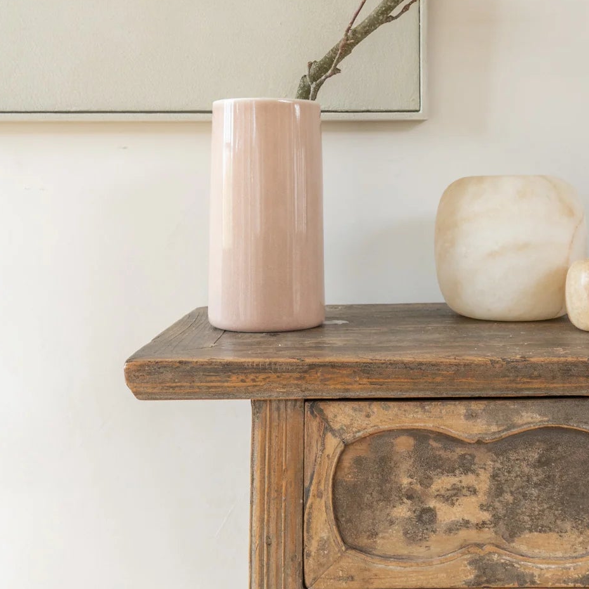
Prompt: Report the depth value at the large white alabaster stone at (508, 246). [mm]
Response: 1175 millimetres

Prompt: Looking at this photo, is the point at (486, 118) farther from the camera than the vase rim at (265, 99)?
Response: yes

Prompt: The point at (421, 68) is it farther from camera than the point at (268, 255)?
Response: yes

